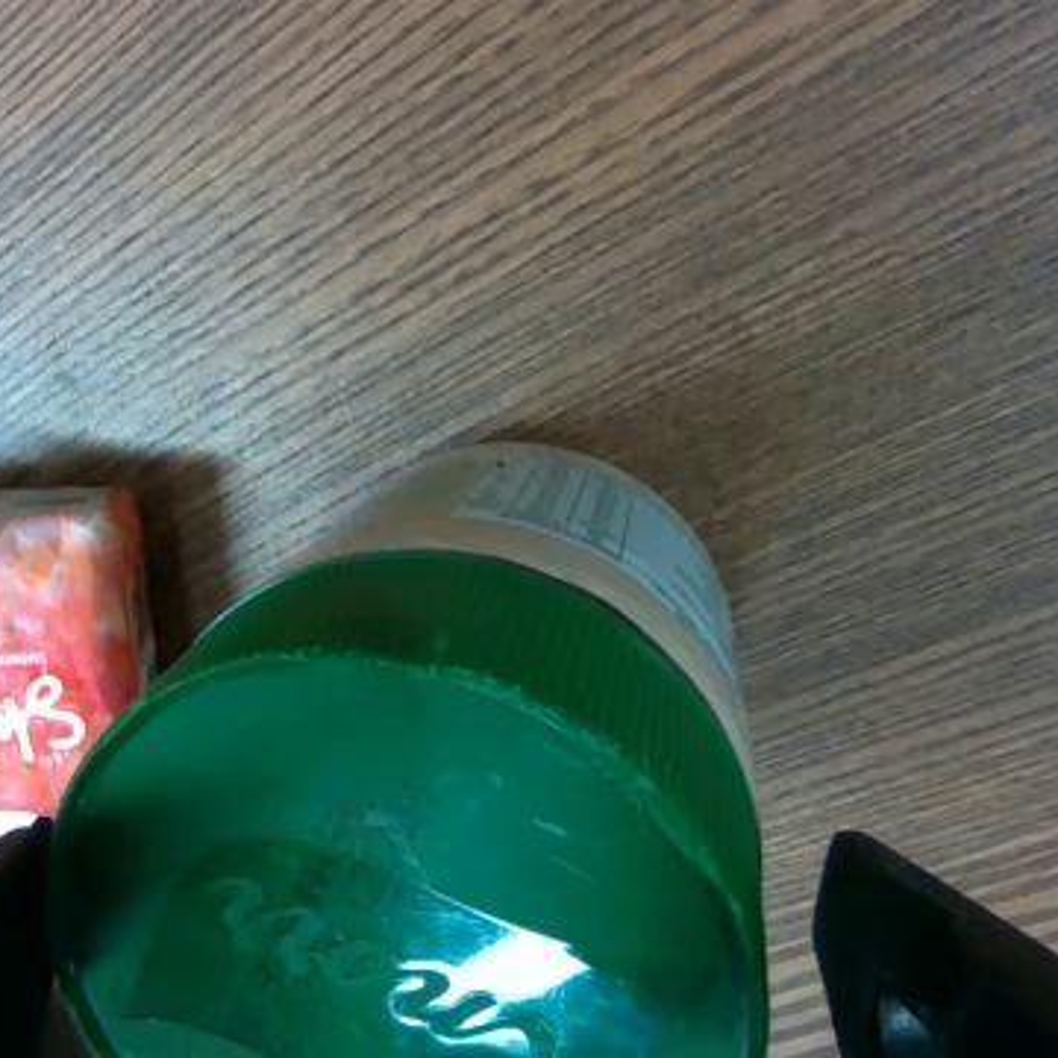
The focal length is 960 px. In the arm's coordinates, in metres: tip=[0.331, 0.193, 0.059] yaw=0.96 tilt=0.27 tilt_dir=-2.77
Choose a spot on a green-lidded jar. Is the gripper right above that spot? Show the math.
Green-lidded jar: at (407, 847)
Spot straight below the gripper: (438, 876)
Gap right in the picture ≈ 0.001 m
Gap up in the picture ≈ 0.011 m
Picture right, in the arm's axes = (cos(yaw), sin(yaw)) = (cos(0.96), sin(0.96)) = (0.574, 0.819)
Picture up, in the arm's axes = (-sin(yaw), cos(yaw)) = (-0.819, 0.574)
Move = gap right · picture right + gap up · picture up = 0.001 · (0.574, 0.819) + 0.011 · (-0.819, 0.574) = (-0.008, 0.007) m
Target = tip + move = (0.331, 0.193) + (-0.008, 0.007) = (0.323, 0.200) m
Length of the move = √((-0.008)² + 0.007²) = 0.011 m
Lined up (within 0.02 m)? 0.011 < 0.02, so yes
